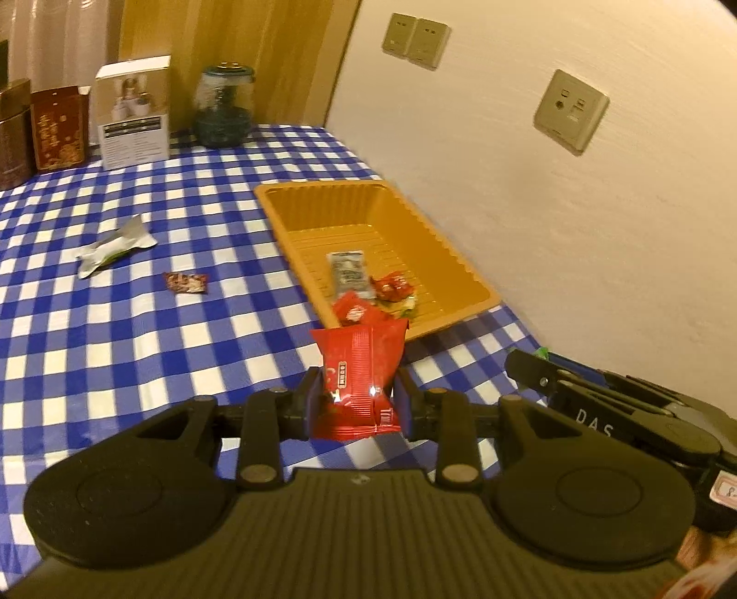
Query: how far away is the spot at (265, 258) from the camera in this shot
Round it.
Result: 42 centimeters
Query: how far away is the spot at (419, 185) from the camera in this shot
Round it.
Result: 59 centimeters
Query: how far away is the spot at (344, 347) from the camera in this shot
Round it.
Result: 15 centimeters
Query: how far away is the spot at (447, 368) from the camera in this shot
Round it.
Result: 37 centimeters
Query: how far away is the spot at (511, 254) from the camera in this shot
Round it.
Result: 46 centimeters
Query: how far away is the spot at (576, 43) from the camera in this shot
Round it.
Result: 28 centimeters
